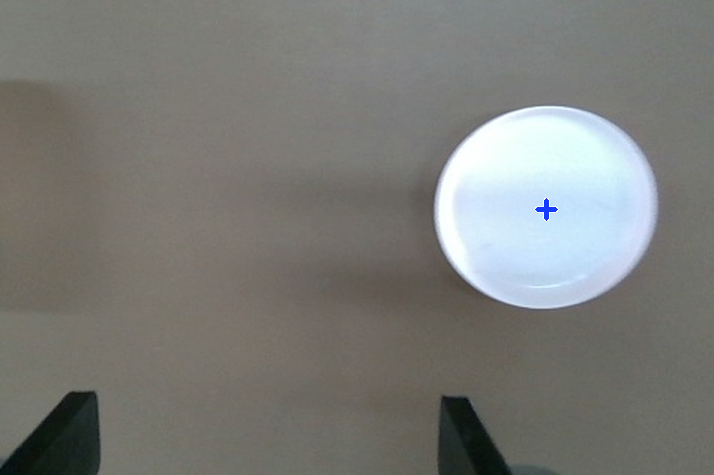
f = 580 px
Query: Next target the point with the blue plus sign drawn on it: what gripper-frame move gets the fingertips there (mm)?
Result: Right 226 millimeters, up 8 millimeters, forward 362 millimeters
